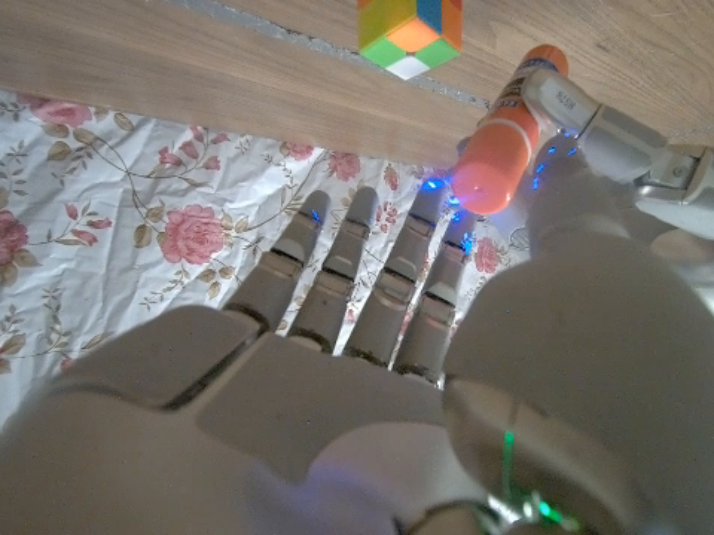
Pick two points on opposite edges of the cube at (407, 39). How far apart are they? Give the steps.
Actual size ~ 6.4 cm
Edge pixels: (359, 39), (460, 39)
Size in the image = 460 - 359 = 101 px
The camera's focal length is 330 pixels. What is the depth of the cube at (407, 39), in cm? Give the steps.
Depth = focal length * actual size / size in the image = 330 * 6.4 / 101 = 20.9 cm
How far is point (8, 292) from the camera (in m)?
0.376
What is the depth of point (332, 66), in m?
0.323
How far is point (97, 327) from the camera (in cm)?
41.7
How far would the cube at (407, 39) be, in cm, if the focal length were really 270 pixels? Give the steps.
Depth = focal length * actual size / size in the image = 270 * 6.4 / 101 = 17.1 cm
